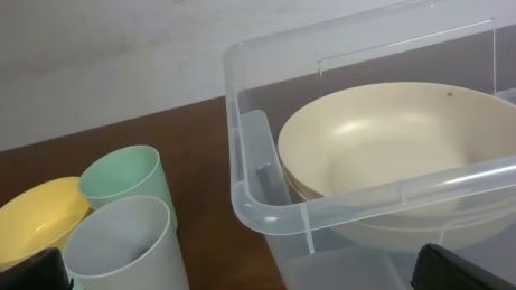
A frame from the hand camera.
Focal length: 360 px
Q: Would the part of the container located at column 498, row 37 survive a crop that discards the left half of the image?
A: Yes
Q: After a pan to centre the green cup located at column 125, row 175 that stops halfway, on which side of centre does the green cup remain, left or right?
A: Left
